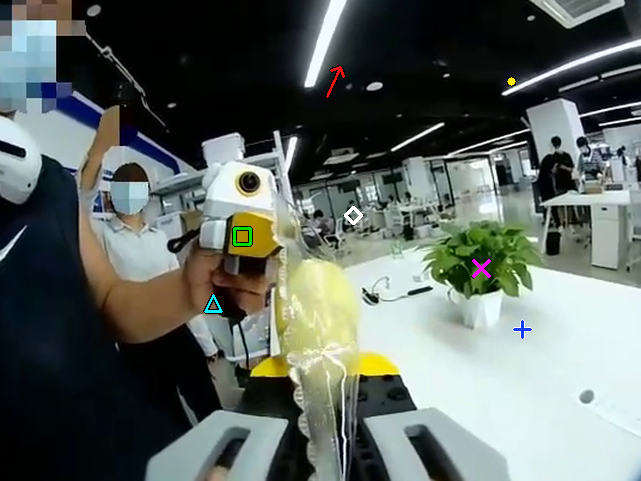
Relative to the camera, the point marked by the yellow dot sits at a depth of 2.64 m.
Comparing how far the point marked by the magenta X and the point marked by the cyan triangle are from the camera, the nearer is the point marked by the cyan triangle.
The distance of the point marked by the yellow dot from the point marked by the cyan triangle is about 4.87 m.
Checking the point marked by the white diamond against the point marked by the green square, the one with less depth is the point marked by the green square.
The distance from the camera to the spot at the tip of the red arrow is 2.45 m.
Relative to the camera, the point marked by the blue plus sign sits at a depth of 0.53 m.
